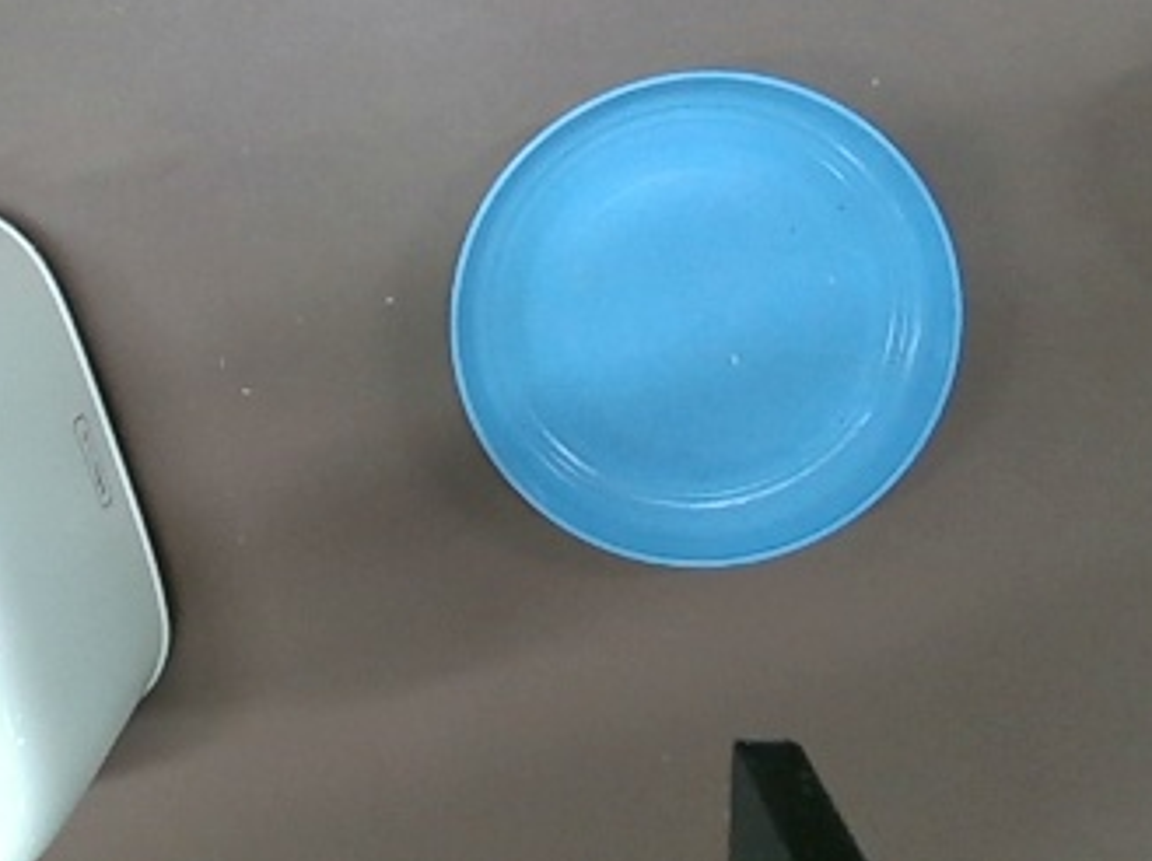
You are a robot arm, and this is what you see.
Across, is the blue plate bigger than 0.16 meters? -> yep
